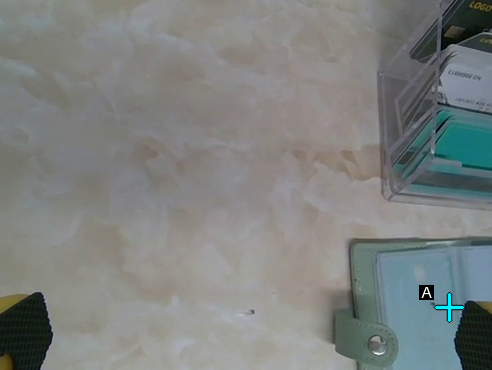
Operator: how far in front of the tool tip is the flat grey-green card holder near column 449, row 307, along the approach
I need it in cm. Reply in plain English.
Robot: The fingertips would draw level with the flat grey-green card holder near column 449, row 307 after a forward move of 13.9 cm.
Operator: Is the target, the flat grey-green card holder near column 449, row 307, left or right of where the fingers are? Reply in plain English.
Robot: In the photo, the flat grey-green card holder near column 449, row 307 is found to the right of the gripper.
